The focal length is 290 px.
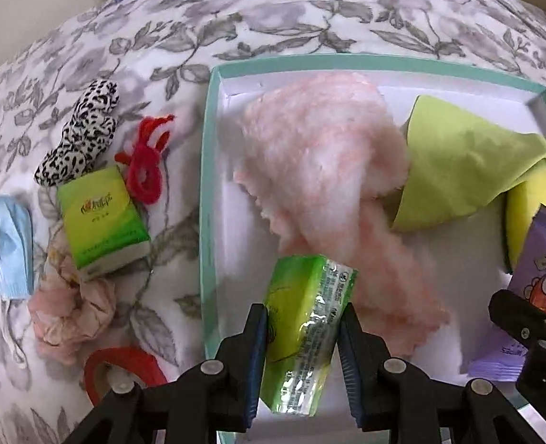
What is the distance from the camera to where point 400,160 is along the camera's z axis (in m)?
0.135

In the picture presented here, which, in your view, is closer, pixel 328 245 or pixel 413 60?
pixel 328 245

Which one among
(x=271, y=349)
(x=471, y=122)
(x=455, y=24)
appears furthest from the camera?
(x=455, y=24)

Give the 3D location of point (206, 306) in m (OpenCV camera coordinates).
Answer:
(-0.032, 0.039, 0.131)

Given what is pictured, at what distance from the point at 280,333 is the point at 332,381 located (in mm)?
60

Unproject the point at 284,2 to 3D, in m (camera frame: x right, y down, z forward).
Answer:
(0.006, -0.232, 0.245)

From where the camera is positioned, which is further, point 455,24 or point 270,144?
point 455,24

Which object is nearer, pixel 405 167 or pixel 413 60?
pixel 405 167

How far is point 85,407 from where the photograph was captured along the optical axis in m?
0.141

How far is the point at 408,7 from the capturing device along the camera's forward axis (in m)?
0.233

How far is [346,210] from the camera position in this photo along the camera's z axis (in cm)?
11.9

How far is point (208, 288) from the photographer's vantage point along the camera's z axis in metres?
0.135

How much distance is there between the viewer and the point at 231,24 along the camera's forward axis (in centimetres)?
22.2

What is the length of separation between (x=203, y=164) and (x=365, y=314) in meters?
0.115

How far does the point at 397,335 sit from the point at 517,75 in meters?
0.295

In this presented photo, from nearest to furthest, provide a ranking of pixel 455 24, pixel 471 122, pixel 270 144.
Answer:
pixel 270 144, pixel 471 122, pixel 455 24

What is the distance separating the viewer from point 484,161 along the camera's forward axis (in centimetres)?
13.9

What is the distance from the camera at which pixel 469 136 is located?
166mm

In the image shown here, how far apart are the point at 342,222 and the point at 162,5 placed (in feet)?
1.162

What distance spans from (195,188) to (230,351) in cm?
11.9

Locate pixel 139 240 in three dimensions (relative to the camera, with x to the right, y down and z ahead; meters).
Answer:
(-0.075, 0.010, 0.152)

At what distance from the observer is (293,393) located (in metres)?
0.097

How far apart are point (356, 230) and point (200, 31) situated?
0.744 feet
